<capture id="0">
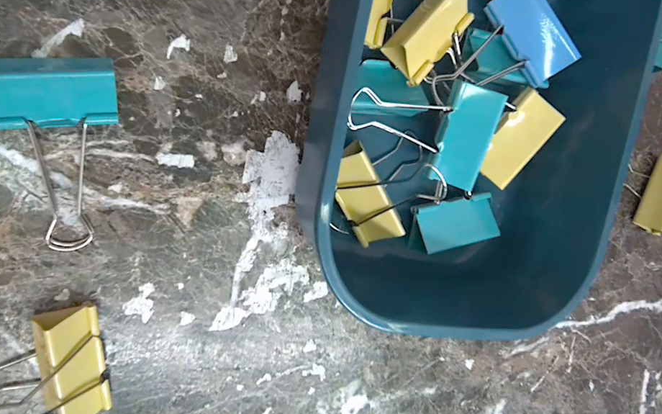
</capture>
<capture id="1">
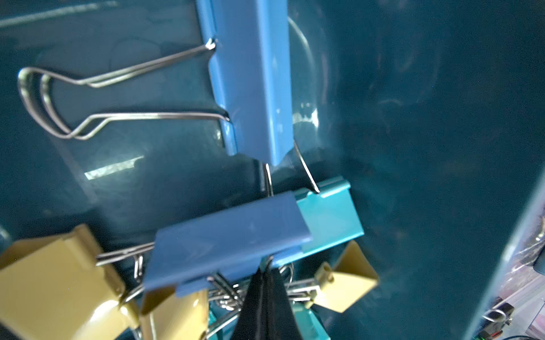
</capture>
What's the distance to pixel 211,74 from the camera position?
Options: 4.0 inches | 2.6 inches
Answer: 2.6 inches
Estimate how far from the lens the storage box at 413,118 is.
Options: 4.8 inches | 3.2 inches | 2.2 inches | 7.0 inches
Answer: 2.2 inches
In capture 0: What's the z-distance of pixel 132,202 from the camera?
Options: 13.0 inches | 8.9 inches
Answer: 8.9 inches
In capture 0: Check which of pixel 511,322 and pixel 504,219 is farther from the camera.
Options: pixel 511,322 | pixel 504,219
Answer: pixel 504,219
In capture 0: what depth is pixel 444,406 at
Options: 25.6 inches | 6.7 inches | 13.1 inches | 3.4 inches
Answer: 13.1 inches
